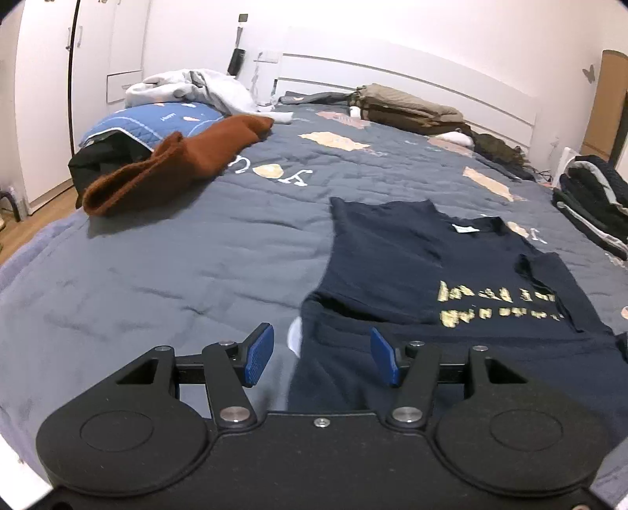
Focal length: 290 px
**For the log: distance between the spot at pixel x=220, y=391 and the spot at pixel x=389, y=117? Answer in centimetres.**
Roughly 147.9 cm.

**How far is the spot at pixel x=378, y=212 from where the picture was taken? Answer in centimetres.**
Roughly 44.7 cm.

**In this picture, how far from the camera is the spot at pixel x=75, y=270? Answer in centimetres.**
Roughly 23.1 cm.

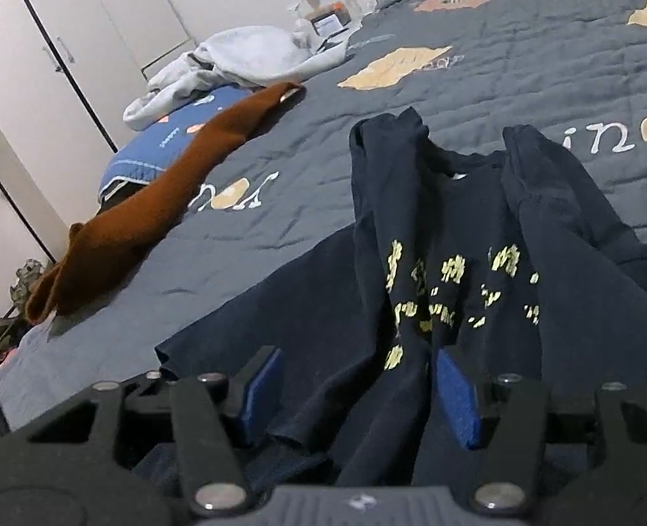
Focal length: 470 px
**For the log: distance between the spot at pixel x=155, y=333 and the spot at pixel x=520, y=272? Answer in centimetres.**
Roughly 35.1 cm.

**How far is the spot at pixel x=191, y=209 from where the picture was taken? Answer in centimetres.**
Roughly 68.3 cm.

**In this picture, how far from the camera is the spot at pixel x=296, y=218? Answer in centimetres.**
Roughly 51.1 cm.

